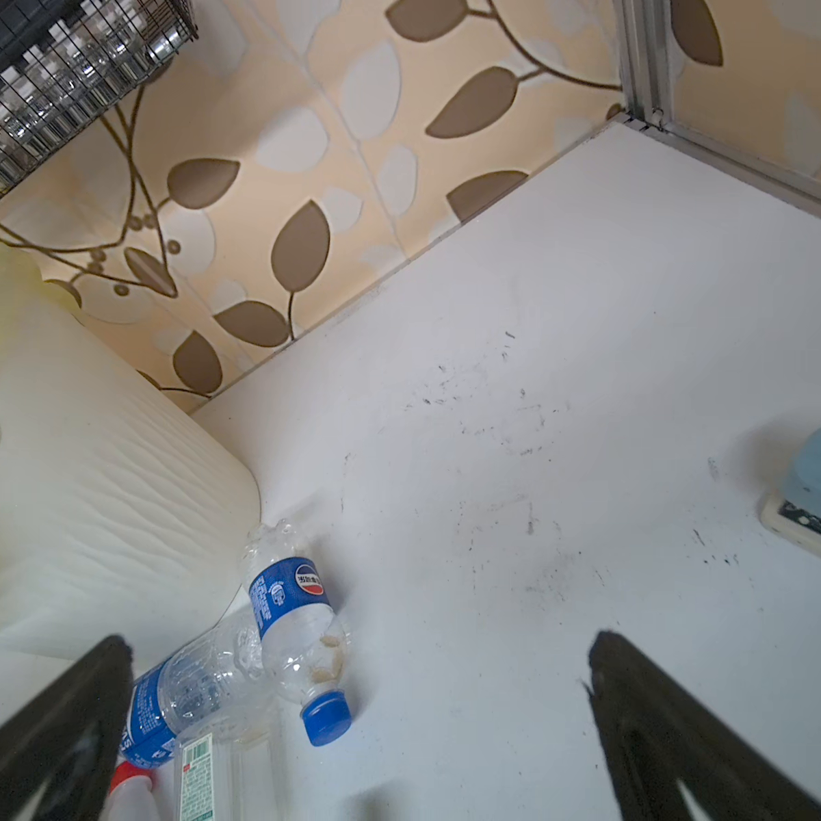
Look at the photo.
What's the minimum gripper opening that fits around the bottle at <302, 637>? approximately 57 mm
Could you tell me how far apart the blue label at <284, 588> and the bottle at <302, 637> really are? approximately 37 mm
